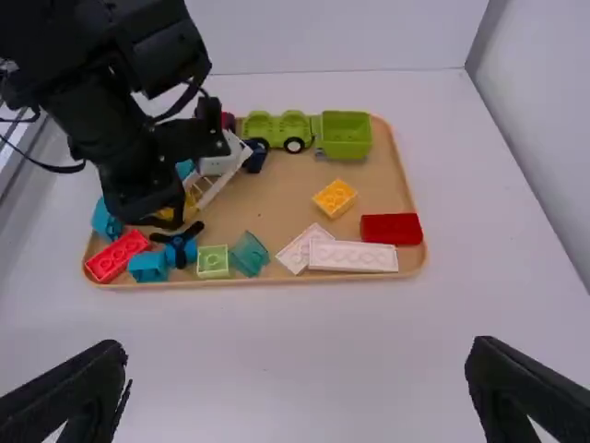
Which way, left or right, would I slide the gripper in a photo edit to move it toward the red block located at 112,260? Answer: left
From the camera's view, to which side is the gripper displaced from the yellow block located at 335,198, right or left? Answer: left
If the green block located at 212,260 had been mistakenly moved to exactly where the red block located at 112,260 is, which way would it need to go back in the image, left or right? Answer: right
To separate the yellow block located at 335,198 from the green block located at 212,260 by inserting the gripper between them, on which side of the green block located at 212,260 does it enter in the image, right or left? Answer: right
